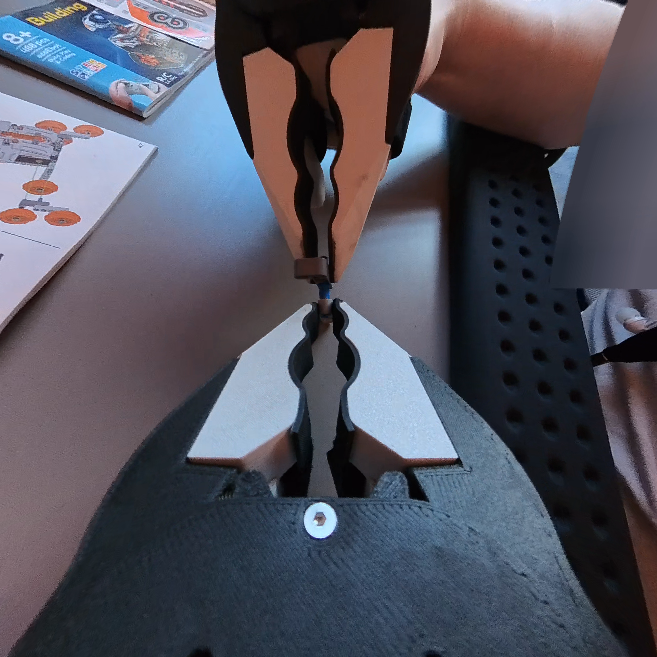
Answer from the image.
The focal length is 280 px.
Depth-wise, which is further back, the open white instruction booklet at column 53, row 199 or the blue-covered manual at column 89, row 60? the blue-covered manual
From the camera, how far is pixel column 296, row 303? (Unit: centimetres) about 17.7 centimetres
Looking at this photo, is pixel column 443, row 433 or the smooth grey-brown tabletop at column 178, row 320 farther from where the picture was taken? the smooth grey-brown tabletop at column 178, row 320
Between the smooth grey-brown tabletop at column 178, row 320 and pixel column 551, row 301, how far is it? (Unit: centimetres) about 24.8 centimetres
